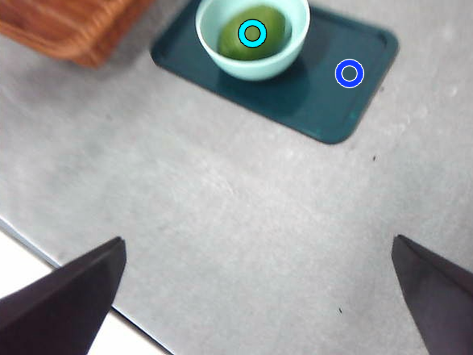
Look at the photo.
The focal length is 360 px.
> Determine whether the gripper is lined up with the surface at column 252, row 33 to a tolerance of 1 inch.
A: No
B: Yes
A
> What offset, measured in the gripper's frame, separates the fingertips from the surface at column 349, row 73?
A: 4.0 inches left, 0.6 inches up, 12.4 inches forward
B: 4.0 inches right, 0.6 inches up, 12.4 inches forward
B
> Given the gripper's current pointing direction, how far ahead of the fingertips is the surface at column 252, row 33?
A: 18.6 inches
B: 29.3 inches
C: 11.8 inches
C
